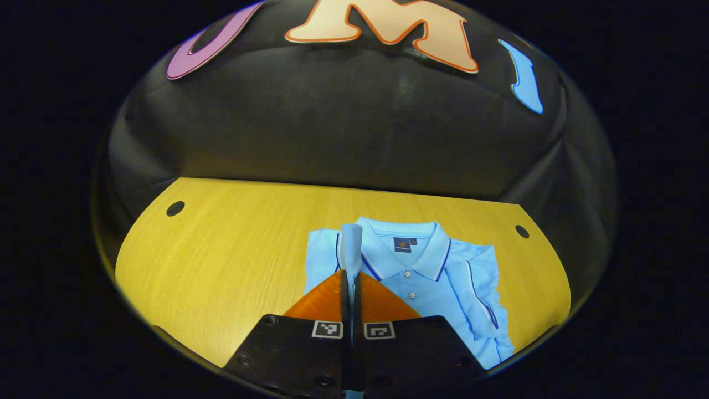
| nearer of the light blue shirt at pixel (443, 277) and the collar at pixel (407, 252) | light blue shirt |
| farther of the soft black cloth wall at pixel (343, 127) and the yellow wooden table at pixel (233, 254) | soft black cloth wall |
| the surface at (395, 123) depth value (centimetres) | 26.5 |
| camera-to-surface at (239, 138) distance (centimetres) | 25.6 |
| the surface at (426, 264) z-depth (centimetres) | 20.8 |
